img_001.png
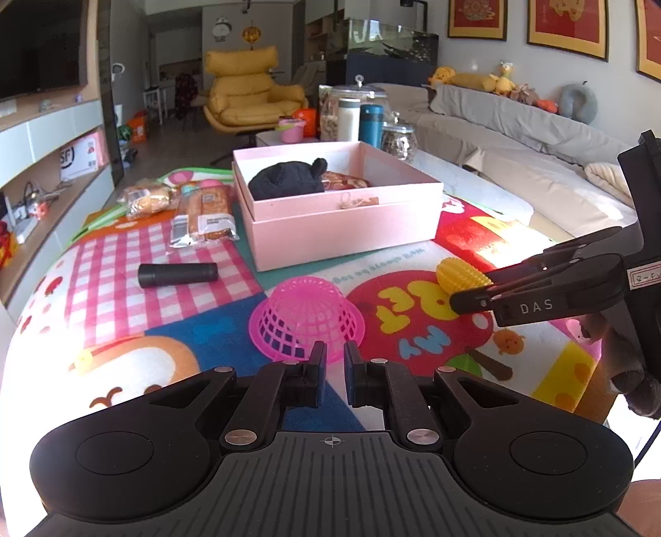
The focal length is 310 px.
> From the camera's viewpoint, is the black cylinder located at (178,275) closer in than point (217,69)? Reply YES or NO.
YES
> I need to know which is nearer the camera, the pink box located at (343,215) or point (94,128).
The pink box located at (343,215)
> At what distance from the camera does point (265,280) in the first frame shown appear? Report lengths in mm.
About 269 millimetres
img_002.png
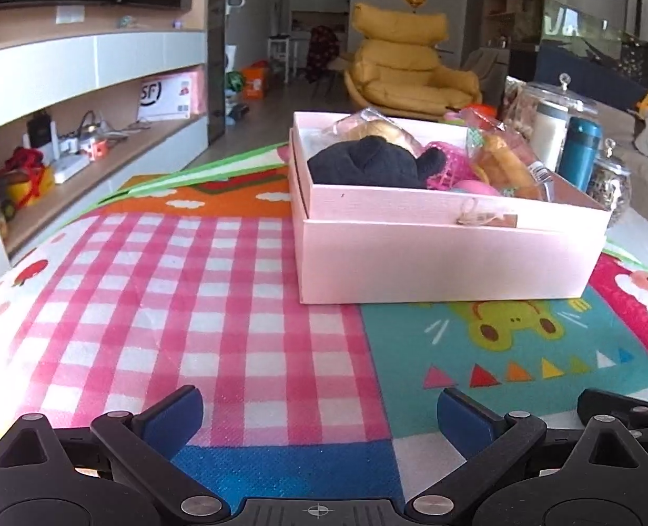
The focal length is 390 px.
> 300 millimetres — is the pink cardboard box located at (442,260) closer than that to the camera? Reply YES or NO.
YES
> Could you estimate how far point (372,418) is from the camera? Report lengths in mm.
About 153 millimetres
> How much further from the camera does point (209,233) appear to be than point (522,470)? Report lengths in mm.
About 205 millimetres
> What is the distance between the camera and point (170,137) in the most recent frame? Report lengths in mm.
About 1746 millimetres
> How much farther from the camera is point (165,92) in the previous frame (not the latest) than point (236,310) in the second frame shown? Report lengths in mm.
4155 millimetres
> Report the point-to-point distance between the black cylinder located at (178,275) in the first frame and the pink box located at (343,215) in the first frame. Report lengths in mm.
About 156 millimetres
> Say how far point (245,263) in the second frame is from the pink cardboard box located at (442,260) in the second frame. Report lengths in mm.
About 120 millimetres
